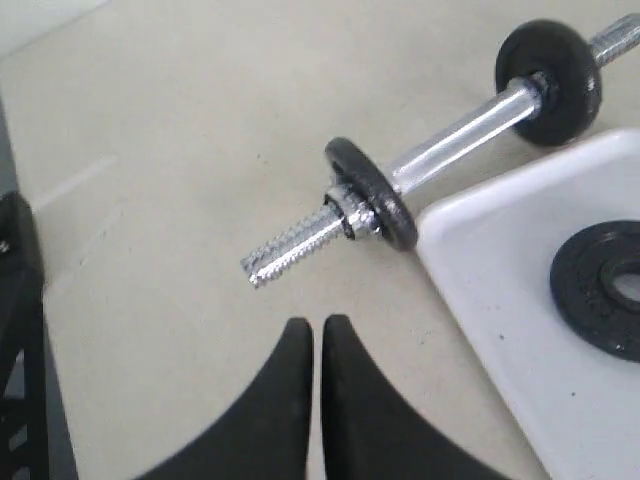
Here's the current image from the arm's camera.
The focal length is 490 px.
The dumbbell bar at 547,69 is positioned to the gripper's right.
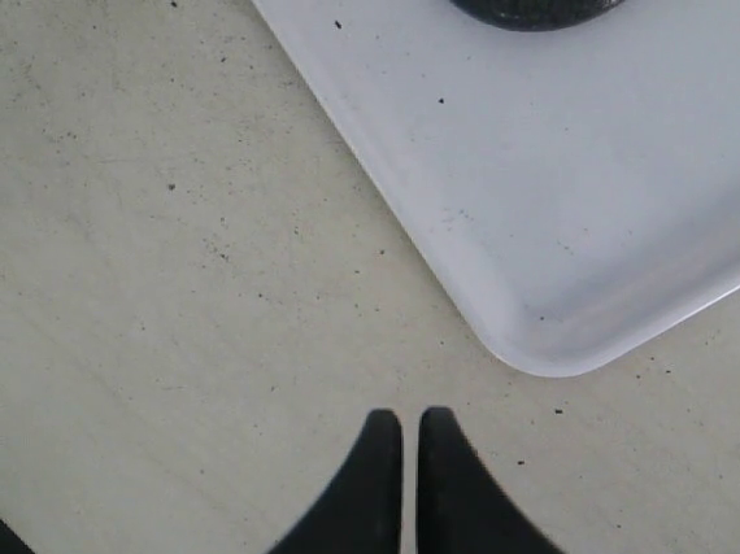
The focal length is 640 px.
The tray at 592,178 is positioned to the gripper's right.
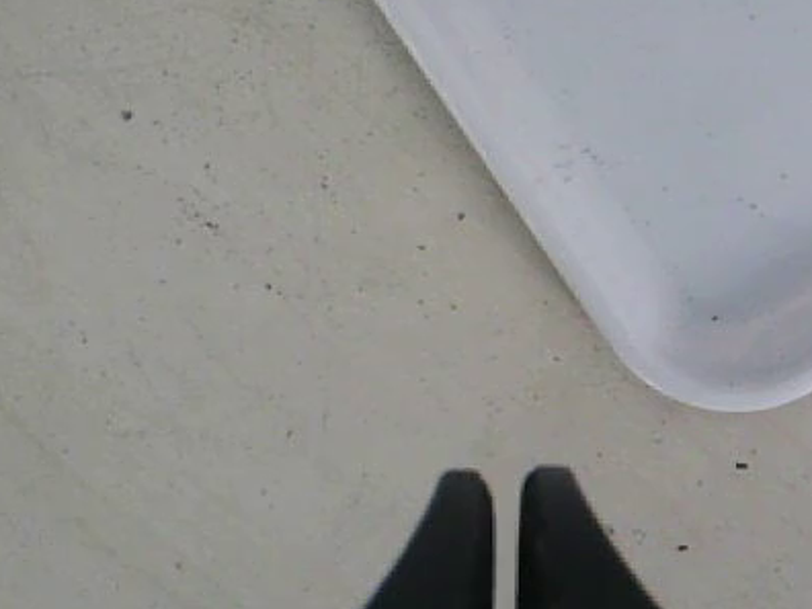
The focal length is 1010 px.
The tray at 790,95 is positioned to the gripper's right.
